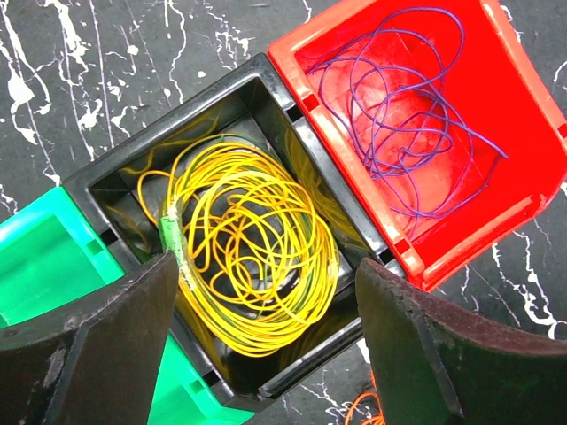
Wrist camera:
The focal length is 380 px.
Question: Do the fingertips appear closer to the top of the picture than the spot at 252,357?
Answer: Yes

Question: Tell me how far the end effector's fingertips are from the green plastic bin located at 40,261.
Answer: 7 in

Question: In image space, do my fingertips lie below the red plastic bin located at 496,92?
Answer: Yes

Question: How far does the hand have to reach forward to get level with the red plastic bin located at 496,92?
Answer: 5 in

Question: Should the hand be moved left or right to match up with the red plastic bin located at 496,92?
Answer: Right

